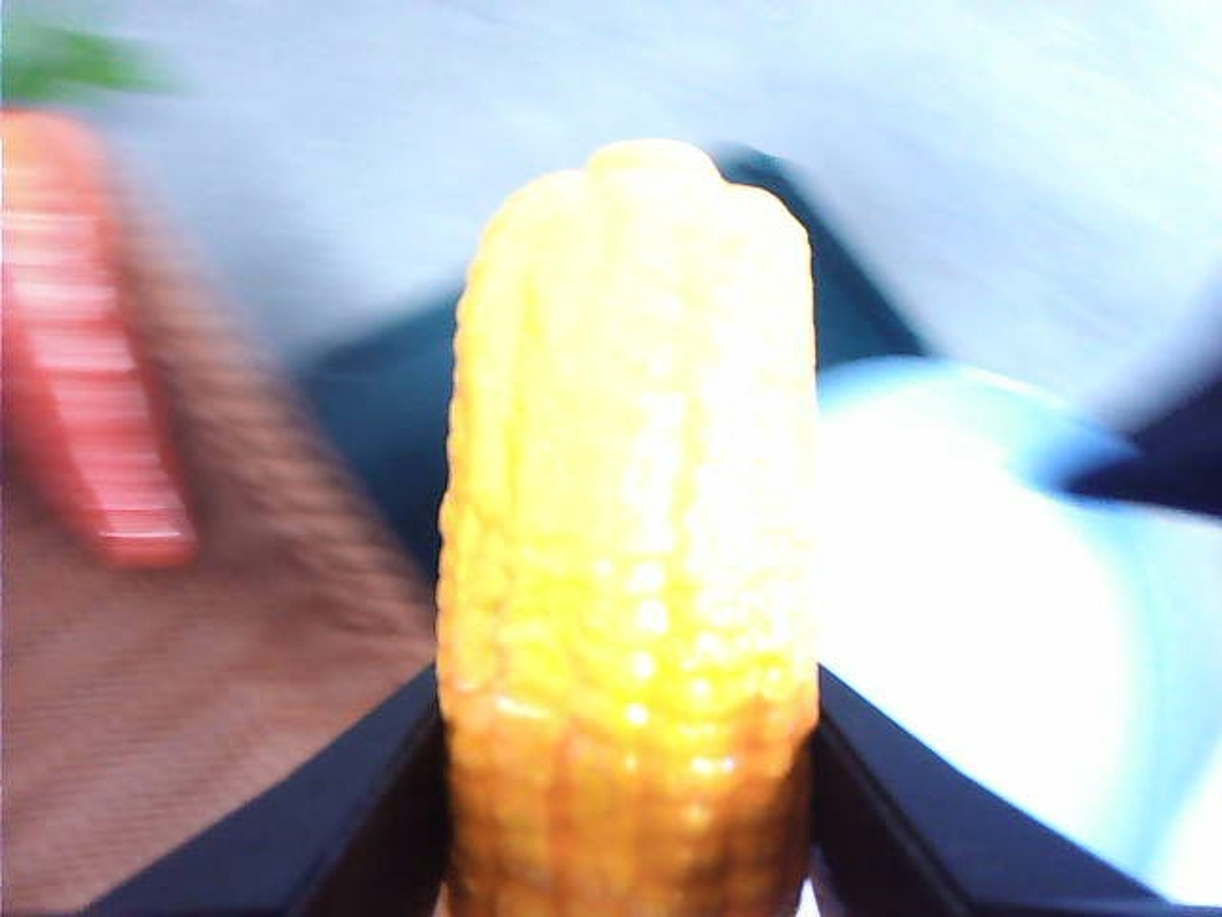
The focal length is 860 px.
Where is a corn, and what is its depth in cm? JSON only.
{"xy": [629, 553], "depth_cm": 8.5}
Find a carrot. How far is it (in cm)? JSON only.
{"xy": [84, 363], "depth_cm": 28.0}
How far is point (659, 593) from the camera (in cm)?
8.5
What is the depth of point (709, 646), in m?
0.085
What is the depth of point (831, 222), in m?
0.454
